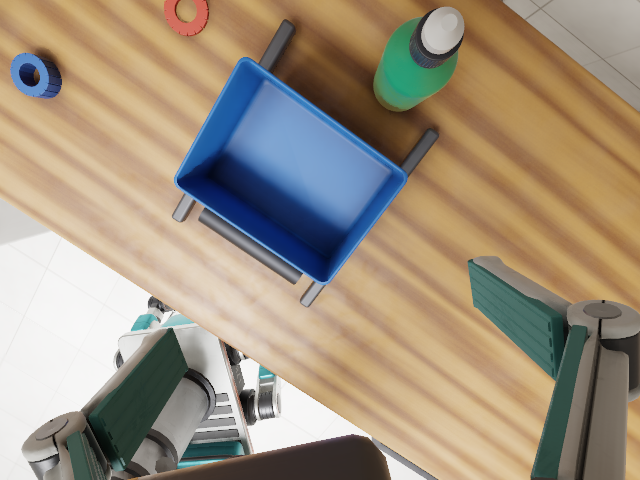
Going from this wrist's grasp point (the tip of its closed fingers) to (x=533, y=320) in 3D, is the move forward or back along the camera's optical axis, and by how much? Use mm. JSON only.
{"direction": "back", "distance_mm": 53}

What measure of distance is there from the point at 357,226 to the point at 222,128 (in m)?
0.193

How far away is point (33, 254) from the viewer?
1556 millimetres

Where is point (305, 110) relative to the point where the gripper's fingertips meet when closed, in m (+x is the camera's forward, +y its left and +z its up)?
(0.245, 0.019, 0.192)

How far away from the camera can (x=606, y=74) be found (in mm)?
880

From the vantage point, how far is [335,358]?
0.545 meters

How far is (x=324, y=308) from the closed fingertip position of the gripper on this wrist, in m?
0.361

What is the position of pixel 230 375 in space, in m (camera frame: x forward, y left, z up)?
(0.987, 0.256, -0.388)

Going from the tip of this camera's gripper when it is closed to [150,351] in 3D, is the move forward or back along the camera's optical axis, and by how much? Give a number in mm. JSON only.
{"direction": "back", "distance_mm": 20}

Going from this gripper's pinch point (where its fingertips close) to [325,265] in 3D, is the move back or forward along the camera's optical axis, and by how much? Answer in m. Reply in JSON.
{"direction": "forward", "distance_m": 0.262}

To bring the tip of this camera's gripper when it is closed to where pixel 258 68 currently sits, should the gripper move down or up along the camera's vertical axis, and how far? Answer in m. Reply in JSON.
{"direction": "up", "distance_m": 0.200}

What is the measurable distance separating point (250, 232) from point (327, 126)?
0.160 m

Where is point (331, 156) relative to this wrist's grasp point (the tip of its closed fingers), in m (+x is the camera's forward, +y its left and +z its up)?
(0.257, -0.013, 0.140)

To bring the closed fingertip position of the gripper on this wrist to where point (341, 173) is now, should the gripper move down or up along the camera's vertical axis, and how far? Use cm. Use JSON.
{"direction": "up", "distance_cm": 12.0}

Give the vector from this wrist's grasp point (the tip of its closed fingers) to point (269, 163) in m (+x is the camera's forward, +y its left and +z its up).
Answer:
(0.265, 0.065, 0.133)

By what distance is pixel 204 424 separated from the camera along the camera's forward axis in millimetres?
1026

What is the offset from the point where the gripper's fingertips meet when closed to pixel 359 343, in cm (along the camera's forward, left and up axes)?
(36.6, -6.0, -12.4)

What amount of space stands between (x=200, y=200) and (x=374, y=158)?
0.209 m

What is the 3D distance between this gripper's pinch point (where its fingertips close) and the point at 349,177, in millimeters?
288

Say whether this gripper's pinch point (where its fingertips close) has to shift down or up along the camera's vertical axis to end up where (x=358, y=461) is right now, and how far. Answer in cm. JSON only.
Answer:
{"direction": "up", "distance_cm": 1.8}
